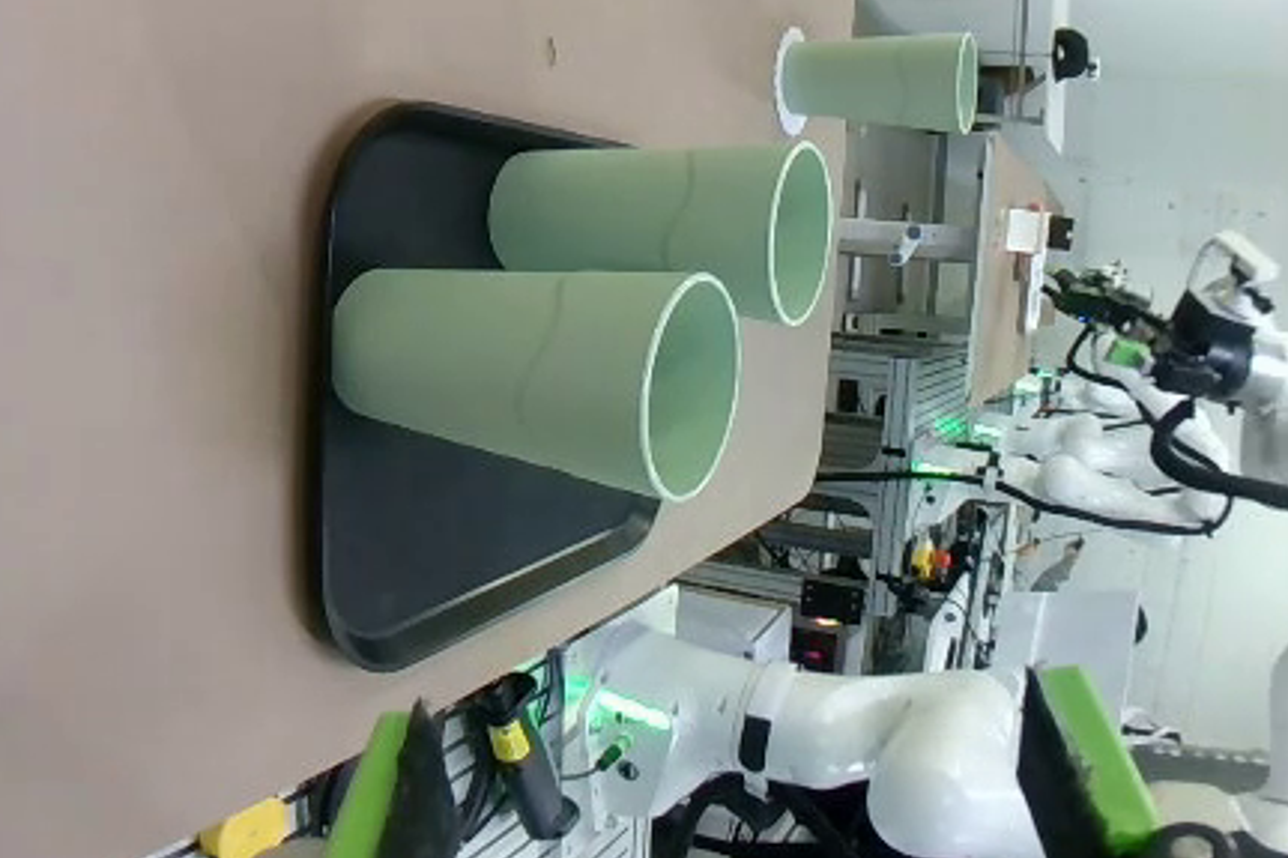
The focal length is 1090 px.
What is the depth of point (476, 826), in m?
0.810
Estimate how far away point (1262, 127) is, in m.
4.631
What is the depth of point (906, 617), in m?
2.825
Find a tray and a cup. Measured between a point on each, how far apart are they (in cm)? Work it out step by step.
Tray: pixel (434, 536), depth ≈ 52.3 cm
Cup: pixel (596, 378), depth ≈ 37.3 cm
Difference in the image plane ≈ 13.7 cm
Depth difference = 52.3 - 37.3 = 15.0 cm
Distance = sqrt(difference in the image plane^2 + depth difference^2) = sqrt(13.7^2 + 15.0^2) = 20.3 cm
